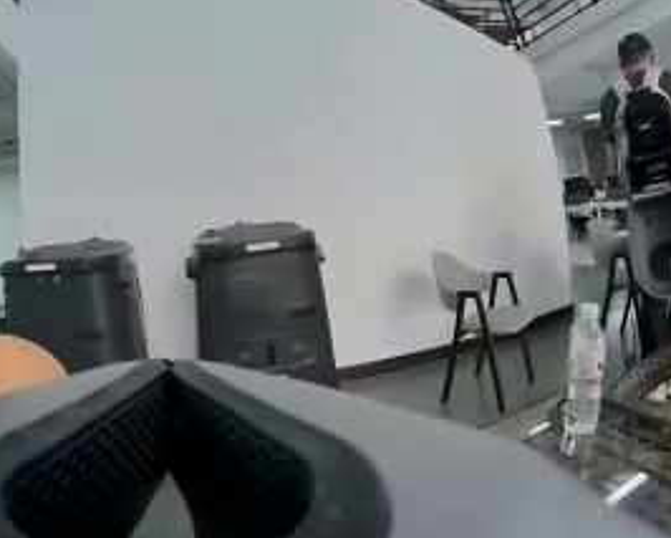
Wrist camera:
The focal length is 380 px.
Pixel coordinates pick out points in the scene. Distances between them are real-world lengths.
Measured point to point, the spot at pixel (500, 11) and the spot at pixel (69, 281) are 6.10 metres apart.
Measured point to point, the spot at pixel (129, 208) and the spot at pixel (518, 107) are 2.88 metres apart.
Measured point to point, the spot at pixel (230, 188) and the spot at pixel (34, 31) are 1.66 metres apart.
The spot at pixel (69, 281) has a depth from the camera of 1.21 metres.
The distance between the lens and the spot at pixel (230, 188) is 2.09 metres.
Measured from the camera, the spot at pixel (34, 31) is 1.52 metres away.
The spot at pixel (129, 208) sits 1.89 metres from the camera.
